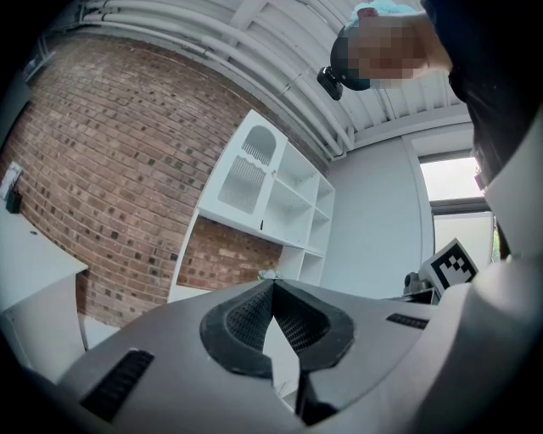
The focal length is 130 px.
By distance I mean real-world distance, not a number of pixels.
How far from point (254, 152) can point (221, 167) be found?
21.0cm

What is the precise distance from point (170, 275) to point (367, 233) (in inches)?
64.11

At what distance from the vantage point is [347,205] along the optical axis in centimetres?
135.1

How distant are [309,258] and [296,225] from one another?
1.142 feet

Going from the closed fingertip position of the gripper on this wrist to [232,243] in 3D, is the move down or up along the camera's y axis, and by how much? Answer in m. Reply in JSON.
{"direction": "down", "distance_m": 0.142}

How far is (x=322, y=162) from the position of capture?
65.99 inches

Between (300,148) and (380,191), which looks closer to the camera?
(380,191)

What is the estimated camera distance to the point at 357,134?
135.5 centimetres

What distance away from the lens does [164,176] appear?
0.610m

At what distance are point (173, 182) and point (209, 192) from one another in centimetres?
38.4

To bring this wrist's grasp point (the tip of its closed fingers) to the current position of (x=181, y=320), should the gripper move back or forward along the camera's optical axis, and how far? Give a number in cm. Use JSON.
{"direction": "back", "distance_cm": 6.3}

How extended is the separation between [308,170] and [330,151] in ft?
2.495

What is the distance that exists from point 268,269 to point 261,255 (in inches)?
5.63

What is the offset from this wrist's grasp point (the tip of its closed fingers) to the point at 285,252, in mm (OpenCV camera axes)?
(98, 233, 859)

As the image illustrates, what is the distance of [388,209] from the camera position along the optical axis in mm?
990

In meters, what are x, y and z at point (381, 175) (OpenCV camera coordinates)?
(1.209, -0.439, 1.125)

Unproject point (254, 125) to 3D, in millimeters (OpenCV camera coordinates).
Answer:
(-100, -507, 632)

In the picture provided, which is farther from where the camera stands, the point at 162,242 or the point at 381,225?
the point at 381,225

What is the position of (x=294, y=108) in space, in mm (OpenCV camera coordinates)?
(236, -1104, 1072)

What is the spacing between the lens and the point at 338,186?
152.6cm

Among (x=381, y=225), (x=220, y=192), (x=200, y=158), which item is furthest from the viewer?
(x=381, y=225)

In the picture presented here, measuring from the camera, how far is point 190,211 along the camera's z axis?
0.704 m

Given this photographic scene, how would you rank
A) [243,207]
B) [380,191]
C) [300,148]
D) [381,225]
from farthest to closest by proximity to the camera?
[300,148]
[380,191]
[381,225]
[243,207]

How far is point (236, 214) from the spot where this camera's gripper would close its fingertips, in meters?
0.478

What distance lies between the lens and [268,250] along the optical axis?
1027 millimetres

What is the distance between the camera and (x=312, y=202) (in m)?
0.945

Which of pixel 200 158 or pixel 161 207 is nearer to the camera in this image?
pixel 161 207
